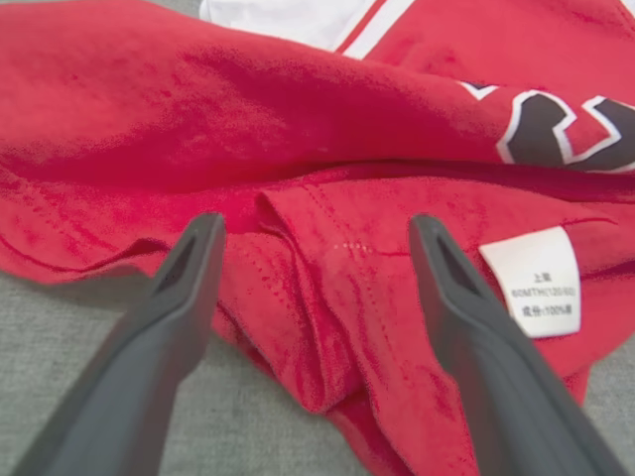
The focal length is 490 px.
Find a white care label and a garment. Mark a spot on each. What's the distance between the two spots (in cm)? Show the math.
White care label: at (529, 260), depth ≈ 14.0 cm
Garment: at (463, 88), depth ≈ 14.4 cm
Offset in the image plane ≈ 5.4 cm
Depth offset = 14.4 − 14.0 = 0.4 cm
Distance = √(offset in the image plane² + depth offset²) = √(5.4² + 0.4²) = 5.4 cm
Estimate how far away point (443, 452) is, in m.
0.111
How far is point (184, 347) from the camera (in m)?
0.078
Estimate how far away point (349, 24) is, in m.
0.185
